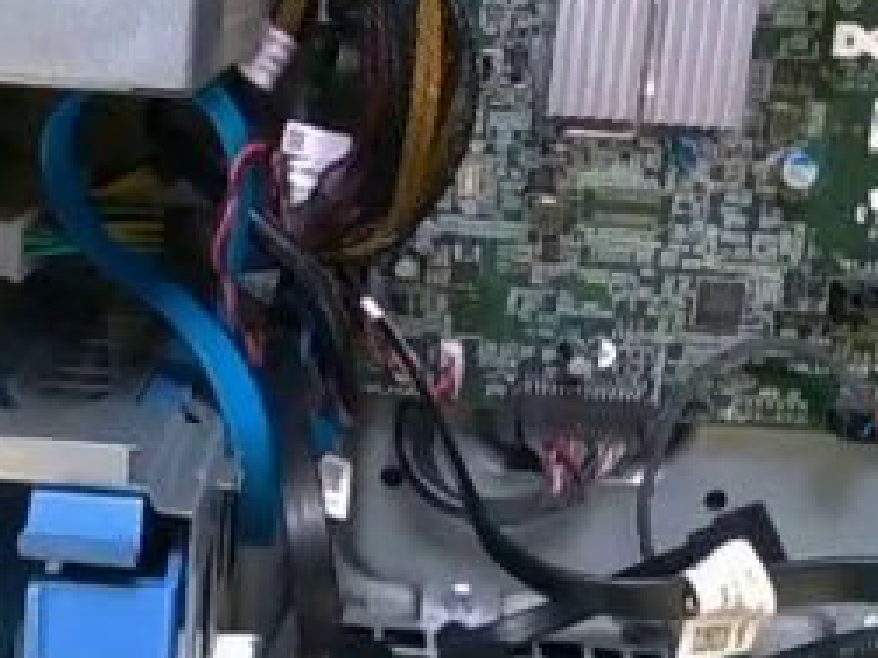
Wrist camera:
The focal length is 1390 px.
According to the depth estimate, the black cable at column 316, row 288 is 0.247 m from the camera.
